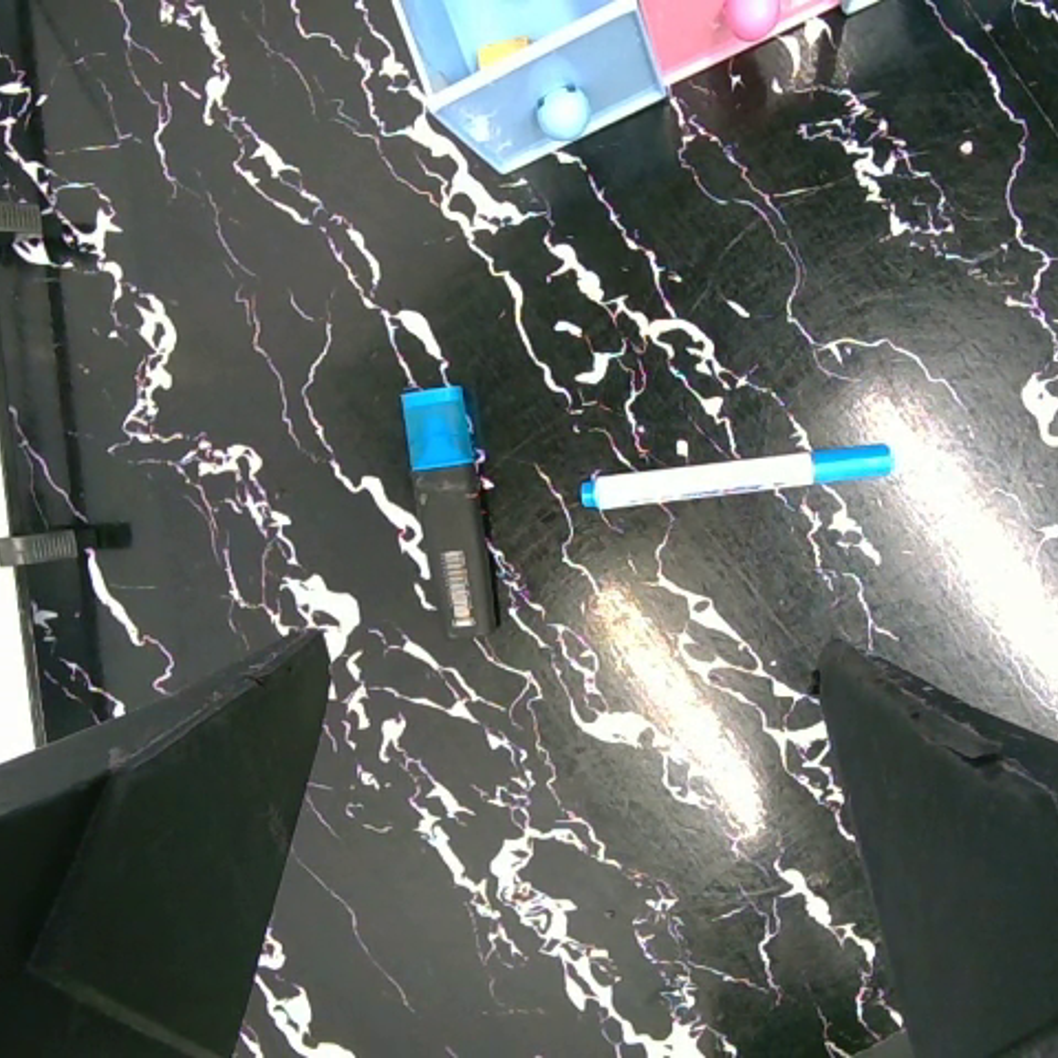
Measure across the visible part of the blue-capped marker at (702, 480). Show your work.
True span ~ 12.4 cm
Opposite edges: (580, 495), (891, 458)
Span in pixels = sqrt((891 - 580)**2 + (495 - 458)**2) = 313 px
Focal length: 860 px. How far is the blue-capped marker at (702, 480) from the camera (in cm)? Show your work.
Distance = focal length * true span / span in pixels = 860 * 12.4 / 313 = 34.1 cm
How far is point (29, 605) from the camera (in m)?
0.394
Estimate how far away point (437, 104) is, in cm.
27.8
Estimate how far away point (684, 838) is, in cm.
37.1
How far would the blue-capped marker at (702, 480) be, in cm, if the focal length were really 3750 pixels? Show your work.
Distance = focal length * true span / span in pixels = 3750 * 12.4 / 313 = 148.6 cm
